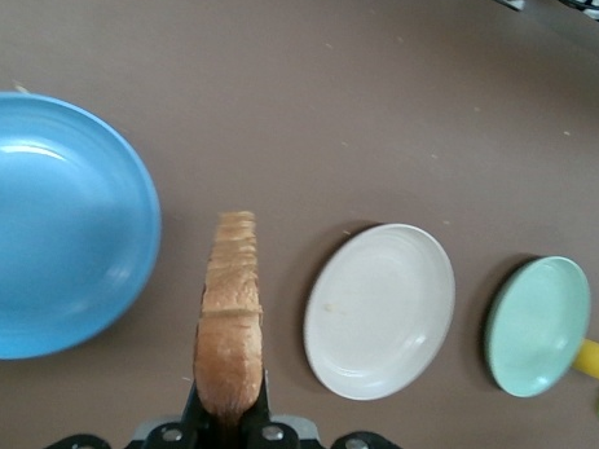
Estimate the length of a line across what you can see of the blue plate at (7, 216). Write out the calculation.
True size ≈ 19.6 cm
Opposite edges: (5, 93), (5, 357)
Size in the image = 357 - 93 = 264 px
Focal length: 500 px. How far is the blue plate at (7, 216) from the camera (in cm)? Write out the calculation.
Depth = focal length × true size / size in the image = 500 × 19.6 / 264 = 37.1 cm
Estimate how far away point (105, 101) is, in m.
0.40
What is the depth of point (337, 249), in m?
0.53
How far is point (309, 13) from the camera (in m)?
0.47
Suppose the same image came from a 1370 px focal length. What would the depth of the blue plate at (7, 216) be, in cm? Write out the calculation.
Depth = focal length × true size / size in the image = 1370 × 19.6 / 264 = 101.7 cm
